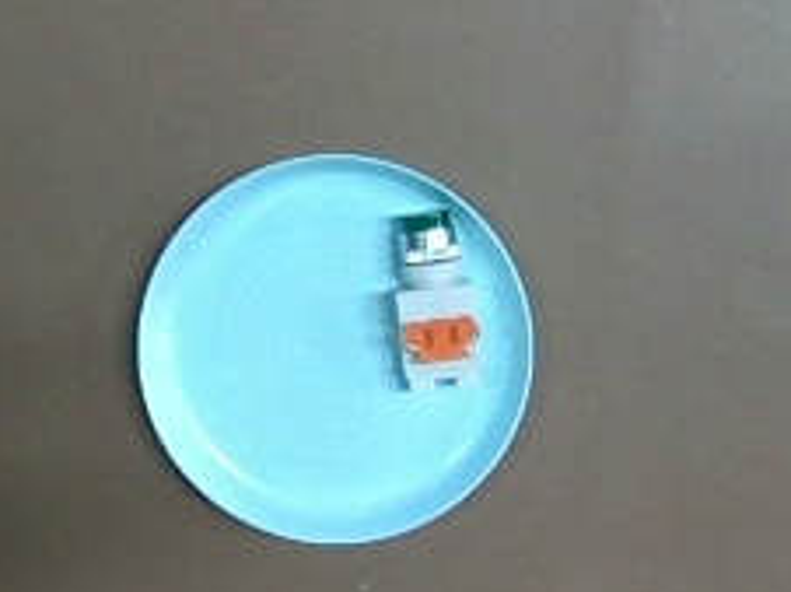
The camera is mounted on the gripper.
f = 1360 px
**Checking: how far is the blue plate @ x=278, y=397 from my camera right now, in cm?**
64.7

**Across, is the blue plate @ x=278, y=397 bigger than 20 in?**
no

